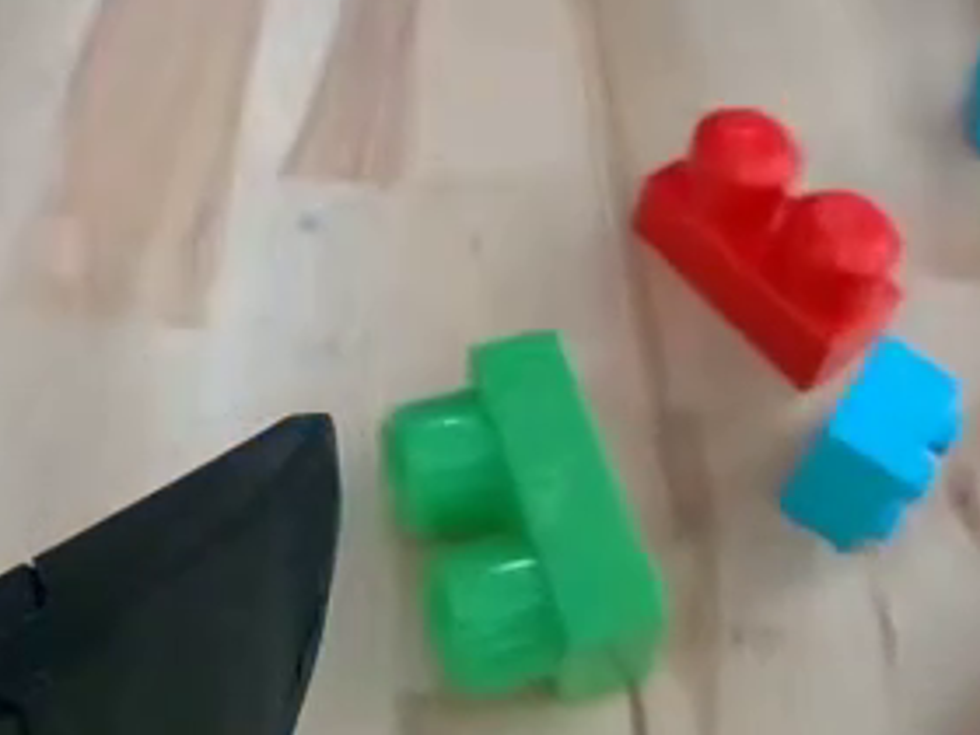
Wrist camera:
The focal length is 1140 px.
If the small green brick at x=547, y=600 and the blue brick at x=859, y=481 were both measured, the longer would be the small green brick.
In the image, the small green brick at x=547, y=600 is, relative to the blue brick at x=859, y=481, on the left.
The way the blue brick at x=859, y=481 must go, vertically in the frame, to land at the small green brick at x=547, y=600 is down.
